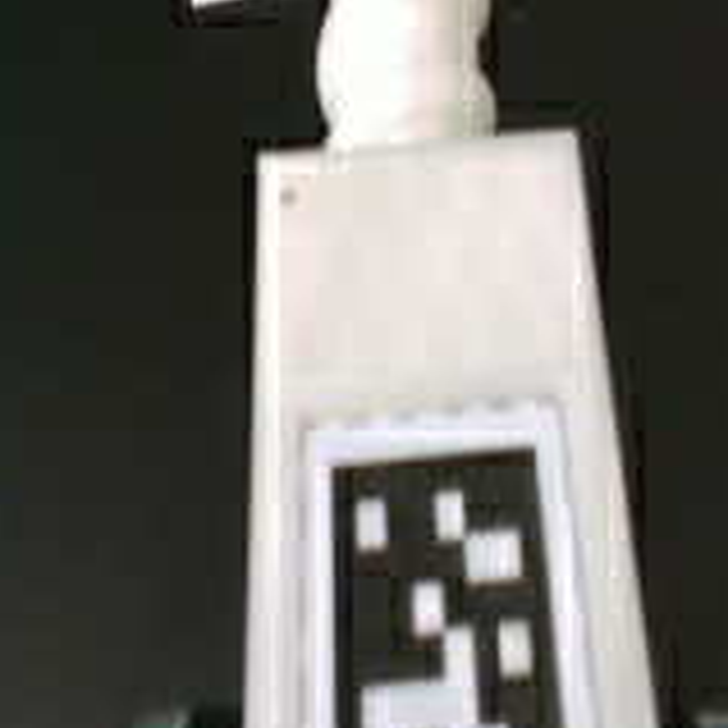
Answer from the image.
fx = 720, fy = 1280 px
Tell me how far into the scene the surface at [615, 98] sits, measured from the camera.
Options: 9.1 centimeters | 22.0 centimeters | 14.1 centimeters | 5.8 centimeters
22.0 centimeters

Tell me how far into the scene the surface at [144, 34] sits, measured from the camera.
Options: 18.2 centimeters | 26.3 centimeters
26.3 centimeters

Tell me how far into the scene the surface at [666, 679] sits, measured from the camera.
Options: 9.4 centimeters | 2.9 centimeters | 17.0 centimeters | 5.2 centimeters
17.0 centimeters

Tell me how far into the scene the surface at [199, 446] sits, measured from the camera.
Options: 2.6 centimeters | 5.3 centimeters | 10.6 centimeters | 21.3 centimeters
21.3 centimeters

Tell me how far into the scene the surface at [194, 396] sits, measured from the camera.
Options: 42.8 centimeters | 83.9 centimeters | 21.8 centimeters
21.8 centimeters

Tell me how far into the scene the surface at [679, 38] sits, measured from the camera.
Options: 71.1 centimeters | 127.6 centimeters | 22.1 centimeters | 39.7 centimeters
22.1 centimeters

